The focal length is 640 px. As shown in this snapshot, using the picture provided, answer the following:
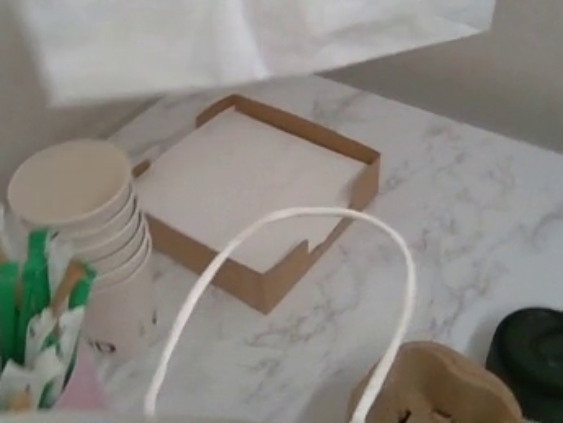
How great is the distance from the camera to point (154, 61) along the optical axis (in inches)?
10.06

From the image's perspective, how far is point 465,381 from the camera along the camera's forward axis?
1.530 feet

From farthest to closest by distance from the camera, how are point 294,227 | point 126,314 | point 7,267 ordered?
point 294,227, point 126,314, point 7,267

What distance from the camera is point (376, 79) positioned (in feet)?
2.990

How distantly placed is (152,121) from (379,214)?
1.086 feet

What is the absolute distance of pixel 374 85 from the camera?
3.025ft

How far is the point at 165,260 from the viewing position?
2.159 ft

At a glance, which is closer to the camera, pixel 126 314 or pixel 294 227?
pixel 126 314

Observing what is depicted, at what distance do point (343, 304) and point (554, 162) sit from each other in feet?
1.079

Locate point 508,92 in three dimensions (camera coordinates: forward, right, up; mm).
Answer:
(807, 292, 153)

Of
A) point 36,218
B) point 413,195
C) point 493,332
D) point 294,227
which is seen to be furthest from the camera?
point 413,195

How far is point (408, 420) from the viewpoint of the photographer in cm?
48.2

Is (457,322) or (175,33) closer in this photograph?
(175,33)

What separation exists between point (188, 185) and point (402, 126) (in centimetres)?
29.6

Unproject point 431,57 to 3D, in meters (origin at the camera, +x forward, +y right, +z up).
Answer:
(0.840, 0.202, 0.206)

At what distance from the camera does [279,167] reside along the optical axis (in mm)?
693

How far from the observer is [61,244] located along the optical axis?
0.390 metres

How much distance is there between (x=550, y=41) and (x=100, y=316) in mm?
586

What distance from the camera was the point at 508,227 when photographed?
672 mm

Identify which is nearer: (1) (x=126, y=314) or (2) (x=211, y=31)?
(2) (x=211, y=31)

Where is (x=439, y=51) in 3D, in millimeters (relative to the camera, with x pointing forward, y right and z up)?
(827, 210, 212)

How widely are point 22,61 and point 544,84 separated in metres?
0.616

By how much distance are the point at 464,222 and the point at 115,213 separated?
385mm
